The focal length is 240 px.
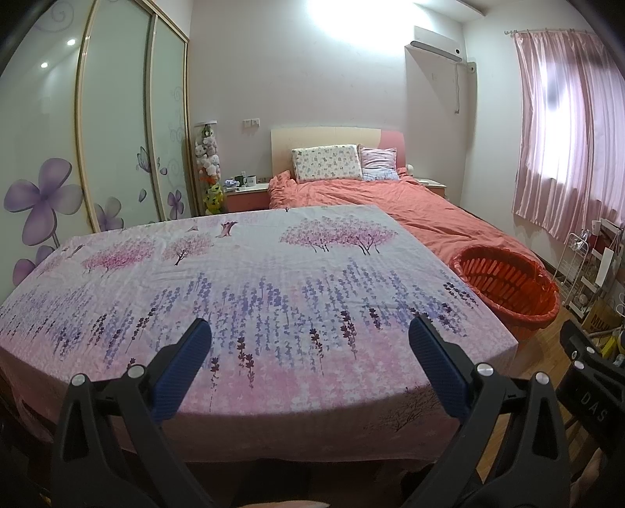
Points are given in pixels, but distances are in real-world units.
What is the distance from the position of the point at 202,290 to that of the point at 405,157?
104.10 inches

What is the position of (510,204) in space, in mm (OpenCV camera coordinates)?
(2293, -593, 2022)

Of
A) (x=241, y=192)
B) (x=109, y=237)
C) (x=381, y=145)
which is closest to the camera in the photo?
(x=109, y=237)

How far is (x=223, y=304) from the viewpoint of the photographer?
1.035 feet

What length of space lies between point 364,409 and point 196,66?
2.869m

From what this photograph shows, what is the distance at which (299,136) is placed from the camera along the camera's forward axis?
7.153 ft

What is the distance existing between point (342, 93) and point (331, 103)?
16.7 centimetres

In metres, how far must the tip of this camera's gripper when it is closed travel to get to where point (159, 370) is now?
0.085

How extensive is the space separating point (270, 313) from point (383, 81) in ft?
9.179

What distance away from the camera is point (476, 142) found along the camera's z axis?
234.1 centimetres

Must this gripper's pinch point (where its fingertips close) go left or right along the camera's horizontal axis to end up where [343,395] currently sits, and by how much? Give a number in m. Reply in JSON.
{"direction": "right", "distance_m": 0.030}

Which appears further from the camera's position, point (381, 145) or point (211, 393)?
point (381, 145)

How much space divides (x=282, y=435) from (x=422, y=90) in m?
3.191

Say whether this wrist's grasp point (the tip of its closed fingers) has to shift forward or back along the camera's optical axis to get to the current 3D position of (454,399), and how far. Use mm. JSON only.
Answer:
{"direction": "back", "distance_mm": 68}

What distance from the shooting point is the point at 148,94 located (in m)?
1.119

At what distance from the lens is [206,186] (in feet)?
7.176

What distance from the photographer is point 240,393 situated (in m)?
0.198

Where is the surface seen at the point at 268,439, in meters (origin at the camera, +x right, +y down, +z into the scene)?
(-0.043, 0.181, 0.184)

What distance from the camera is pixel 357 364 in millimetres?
231

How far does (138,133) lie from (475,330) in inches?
74.61

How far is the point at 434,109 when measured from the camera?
225.7 cm

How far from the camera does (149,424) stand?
4.1cm

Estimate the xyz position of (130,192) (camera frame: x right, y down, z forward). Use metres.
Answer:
(-1.130, -0.398, 1.145)

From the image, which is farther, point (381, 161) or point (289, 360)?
point (381, 161)

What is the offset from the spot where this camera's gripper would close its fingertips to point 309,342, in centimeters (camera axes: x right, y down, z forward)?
(-0.2, 6.4, 13.0)

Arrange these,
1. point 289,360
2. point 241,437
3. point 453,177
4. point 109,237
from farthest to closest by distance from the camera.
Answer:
point 453,177, point 109,237, point 289,360, point 241,437

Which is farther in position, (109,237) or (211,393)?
(109,237)
